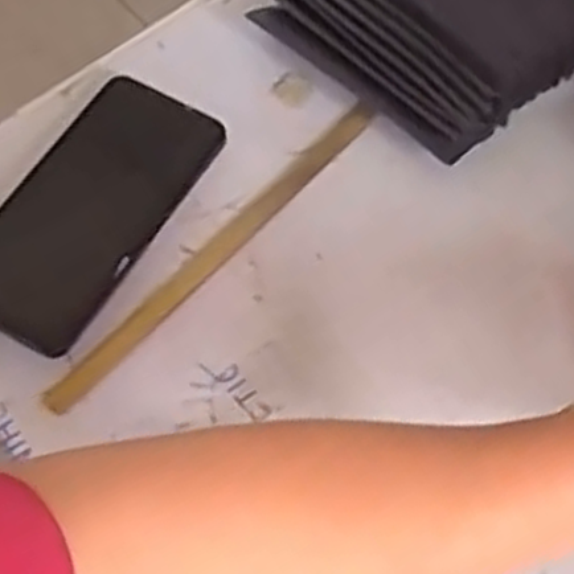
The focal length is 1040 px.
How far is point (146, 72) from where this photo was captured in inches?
24.64

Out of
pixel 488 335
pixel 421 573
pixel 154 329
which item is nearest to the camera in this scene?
pixel 421 573

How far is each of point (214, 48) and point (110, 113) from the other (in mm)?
81

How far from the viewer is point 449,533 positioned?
1.111 ft

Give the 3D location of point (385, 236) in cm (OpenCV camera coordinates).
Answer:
(5.4, -2.8, 57.5)

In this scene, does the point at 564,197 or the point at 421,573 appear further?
the point at 564,197

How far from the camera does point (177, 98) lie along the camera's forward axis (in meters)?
0.620

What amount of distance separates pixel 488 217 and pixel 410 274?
5.4cm

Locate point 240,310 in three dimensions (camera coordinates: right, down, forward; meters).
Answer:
(-0.025, 0.013, 0.561)

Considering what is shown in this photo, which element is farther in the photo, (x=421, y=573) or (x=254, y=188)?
(x=254, y=188)

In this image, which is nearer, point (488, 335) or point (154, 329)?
point (154, 329)

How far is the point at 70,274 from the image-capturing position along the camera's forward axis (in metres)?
0.558

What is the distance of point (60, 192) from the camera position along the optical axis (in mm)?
584

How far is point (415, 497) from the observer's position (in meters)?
0.330

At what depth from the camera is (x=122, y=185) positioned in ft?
1.914

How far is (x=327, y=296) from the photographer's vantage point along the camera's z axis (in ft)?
1.856

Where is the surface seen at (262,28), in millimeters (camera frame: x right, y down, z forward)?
(-14, -151, 628)

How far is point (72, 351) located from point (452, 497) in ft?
0.869

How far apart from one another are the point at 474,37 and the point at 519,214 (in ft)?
0.380

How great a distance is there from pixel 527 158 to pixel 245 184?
0.158 metres

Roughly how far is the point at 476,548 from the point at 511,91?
0.299 m

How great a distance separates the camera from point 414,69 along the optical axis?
0.588 metres

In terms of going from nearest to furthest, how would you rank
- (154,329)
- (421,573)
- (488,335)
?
1. (421,573)
2. (154,329)
3. (488,335)
